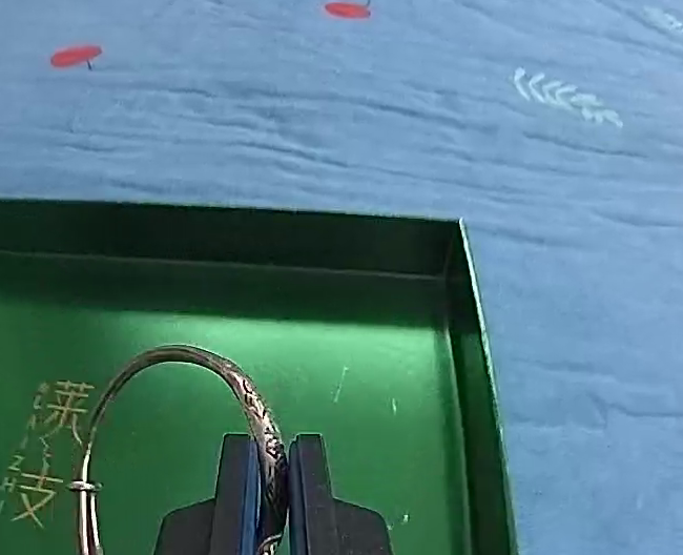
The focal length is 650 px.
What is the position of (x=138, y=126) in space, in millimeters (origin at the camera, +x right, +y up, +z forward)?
(-126, 96, 385)

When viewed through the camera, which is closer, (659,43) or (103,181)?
(103,181)

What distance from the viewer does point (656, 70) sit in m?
0.55

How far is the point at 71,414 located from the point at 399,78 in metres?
0.34

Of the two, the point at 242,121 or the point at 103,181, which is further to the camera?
the point at 242,121

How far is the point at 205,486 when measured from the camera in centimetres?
20.3

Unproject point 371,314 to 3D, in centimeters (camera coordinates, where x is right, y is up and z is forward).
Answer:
(1.3, -1.5, 26.9)

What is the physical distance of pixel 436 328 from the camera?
0.27m

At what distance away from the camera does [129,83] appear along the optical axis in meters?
0.43

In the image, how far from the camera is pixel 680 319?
28.8 cm

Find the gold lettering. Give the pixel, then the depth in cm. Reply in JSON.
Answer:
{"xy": [39, 454], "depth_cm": 20.5}

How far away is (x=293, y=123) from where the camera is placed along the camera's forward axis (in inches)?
15.68

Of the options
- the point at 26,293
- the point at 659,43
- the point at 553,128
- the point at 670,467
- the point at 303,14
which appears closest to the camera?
the point at 670,467

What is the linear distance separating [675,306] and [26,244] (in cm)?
31.8

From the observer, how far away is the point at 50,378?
0.757 ft

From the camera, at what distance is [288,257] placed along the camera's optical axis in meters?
0.28

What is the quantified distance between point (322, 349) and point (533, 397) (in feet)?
0.28

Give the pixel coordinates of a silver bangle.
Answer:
[194,409]

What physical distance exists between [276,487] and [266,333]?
0.15 m
